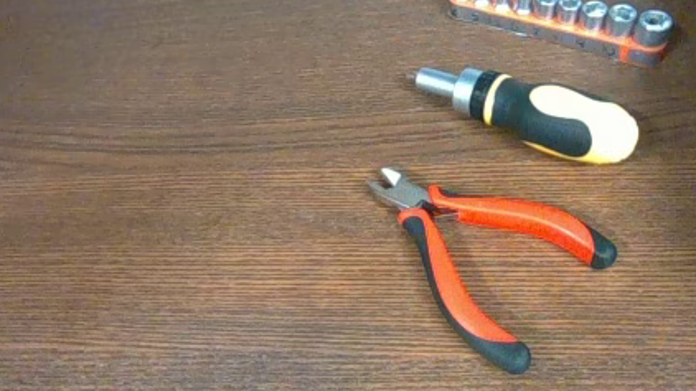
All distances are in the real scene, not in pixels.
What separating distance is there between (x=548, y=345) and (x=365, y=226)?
9.4 centimetres

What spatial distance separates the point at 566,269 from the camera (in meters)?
0.211

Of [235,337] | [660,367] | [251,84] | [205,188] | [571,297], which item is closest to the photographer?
[660,367]

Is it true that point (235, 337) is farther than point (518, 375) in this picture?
Yes

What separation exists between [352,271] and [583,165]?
0.117 meters

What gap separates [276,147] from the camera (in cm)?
28.5

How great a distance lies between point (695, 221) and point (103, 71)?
1.111 ft

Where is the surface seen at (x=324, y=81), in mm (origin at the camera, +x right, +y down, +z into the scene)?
(-12, -63, 307)

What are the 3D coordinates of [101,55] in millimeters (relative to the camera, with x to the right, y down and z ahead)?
(-155, -88, 363)

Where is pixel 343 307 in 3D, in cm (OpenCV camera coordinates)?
(-0.1, 4.7, 22.2)

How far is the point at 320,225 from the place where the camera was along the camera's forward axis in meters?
0.249

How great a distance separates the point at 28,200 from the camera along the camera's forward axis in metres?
0.296

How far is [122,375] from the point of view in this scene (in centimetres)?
22.4

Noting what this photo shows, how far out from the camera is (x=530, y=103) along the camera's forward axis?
232mm

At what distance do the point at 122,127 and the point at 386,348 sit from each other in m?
0.203

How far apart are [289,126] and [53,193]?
0.420 feet

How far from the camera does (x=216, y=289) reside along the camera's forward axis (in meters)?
0.240

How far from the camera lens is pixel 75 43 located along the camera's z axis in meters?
0.376

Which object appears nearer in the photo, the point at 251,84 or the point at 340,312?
the point at 340,312

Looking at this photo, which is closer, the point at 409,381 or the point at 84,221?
the point at 409,381

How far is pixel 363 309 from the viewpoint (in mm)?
220

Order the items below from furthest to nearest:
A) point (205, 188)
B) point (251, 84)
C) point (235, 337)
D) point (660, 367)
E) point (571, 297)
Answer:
point (251, 84)
point (205, 188)
point (235, 337)
point (571, 297)
point (660, 367)

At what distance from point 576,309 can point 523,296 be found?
0.021 metres
